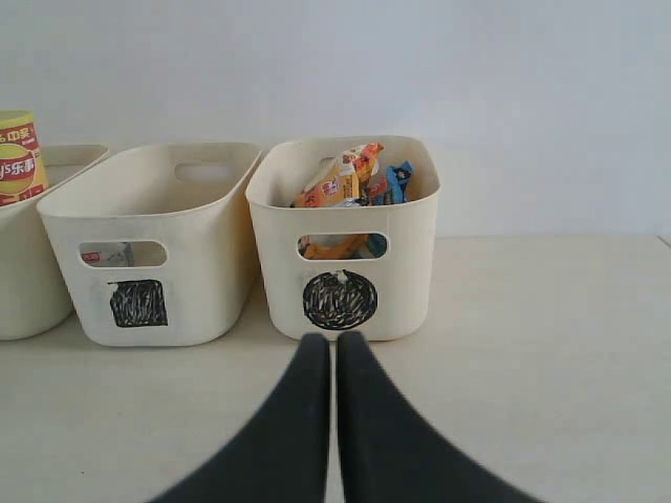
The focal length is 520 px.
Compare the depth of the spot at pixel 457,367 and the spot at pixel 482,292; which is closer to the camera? The spot at pixel 457,367.
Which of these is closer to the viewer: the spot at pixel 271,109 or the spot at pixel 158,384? The spot at pixel 158,384.
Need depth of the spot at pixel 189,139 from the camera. 0.656 meters.
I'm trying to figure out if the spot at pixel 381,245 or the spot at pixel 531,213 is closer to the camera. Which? The spot at pixel 381,245.
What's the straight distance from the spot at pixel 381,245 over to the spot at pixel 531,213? 0.290 meters.
